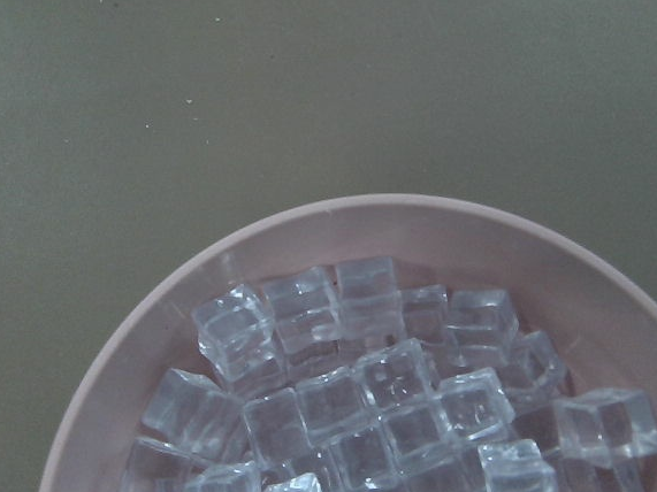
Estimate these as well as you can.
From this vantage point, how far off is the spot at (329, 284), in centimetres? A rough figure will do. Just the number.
19
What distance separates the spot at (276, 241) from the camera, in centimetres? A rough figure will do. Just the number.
17
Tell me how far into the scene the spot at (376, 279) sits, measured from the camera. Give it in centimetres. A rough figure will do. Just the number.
19
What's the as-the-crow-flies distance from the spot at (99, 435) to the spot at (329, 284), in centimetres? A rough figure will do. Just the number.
9
